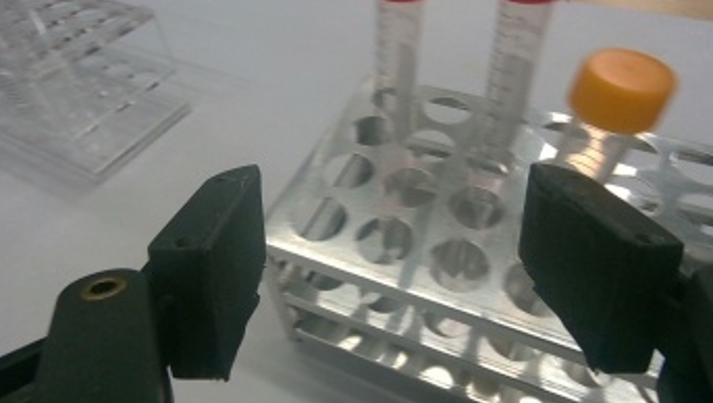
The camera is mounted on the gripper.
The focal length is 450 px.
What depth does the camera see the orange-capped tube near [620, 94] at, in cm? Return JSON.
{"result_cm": 9.9}

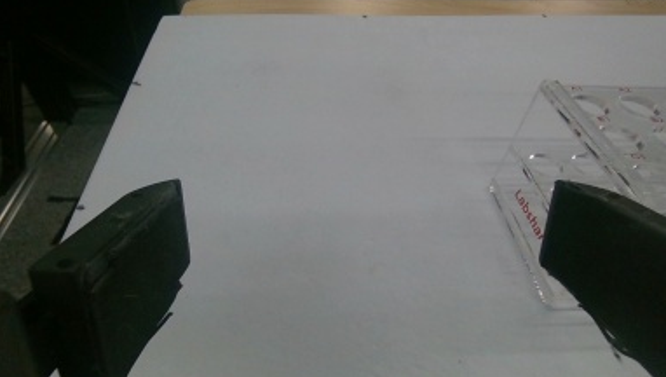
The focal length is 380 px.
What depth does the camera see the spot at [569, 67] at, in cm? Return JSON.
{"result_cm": 34.1}

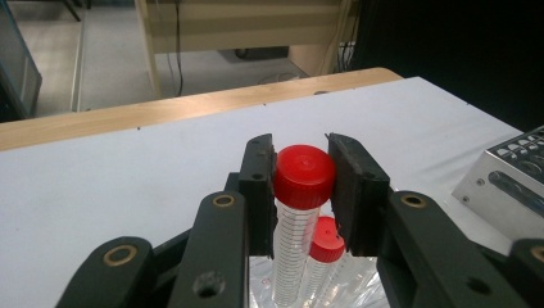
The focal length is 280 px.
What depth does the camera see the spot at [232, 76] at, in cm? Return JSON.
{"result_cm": 205.1}

